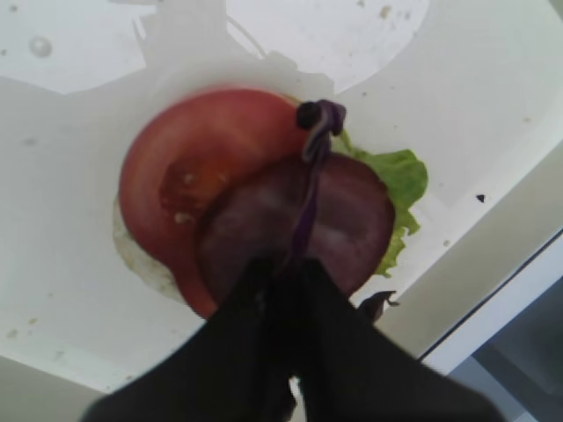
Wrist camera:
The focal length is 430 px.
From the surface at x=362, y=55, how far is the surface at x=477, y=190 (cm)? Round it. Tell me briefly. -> Roughly 8 centimeters.
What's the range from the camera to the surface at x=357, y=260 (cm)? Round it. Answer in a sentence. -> I'd say 13 centimeters.
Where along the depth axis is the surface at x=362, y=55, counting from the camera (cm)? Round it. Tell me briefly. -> Roughly 14 centimeters from the viewpoint.
